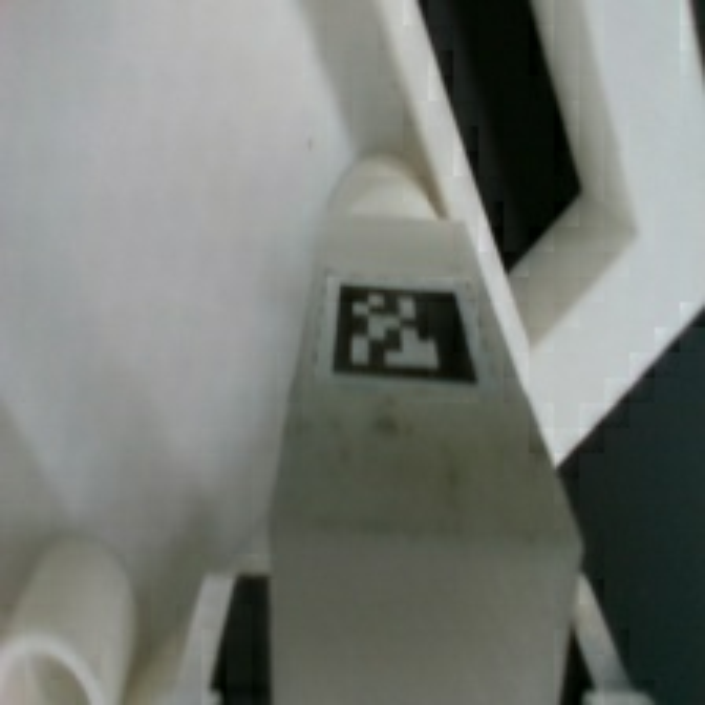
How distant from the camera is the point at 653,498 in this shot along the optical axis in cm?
16.8

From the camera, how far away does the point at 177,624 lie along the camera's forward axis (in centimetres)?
15.5

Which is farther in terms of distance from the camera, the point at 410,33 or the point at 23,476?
the point at 23,476

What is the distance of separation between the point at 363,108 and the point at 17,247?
3.89 inches

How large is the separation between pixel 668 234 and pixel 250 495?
4.73 inches

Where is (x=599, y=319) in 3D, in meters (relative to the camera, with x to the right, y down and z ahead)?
(0.060, -0.004, 0.123)

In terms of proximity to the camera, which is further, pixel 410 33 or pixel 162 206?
pixel 162 206

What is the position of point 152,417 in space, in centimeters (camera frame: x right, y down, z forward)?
(-6.0, 1.2, 14.6)

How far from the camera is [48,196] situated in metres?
0.137

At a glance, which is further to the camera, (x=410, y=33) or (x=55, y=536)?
(x=55, y=536)

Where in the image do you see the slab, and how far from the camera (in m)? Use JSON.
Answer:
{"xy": [158, 253], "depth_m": 0.141}

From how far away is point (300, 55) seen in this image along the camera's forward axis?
0.132 metres

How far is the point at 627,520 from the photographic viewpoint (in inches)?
6.65

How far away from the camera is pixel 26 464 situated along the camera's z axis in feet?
0.491

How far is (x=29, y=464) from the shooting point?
150mm

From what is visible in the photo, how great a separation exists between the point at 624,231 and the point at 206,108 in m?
0.109

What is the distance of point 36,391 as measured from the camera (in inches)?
5.74

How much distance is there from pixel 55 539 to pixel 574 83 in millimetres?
166
